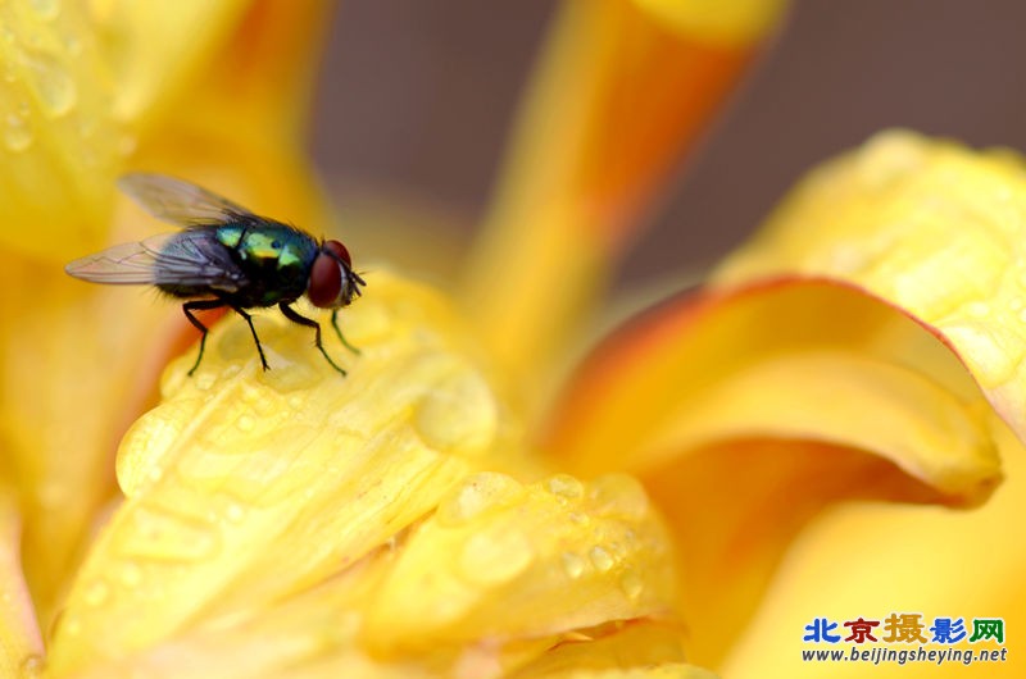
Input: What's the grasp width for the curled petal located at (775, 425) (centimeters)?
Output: 1.6 cm
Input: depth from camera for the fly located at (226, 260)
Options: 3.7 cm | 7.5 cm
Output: 7.5 cm
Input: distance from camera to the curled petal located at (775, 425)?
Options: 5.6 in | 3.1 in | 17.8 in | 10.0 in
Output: 3.1 in
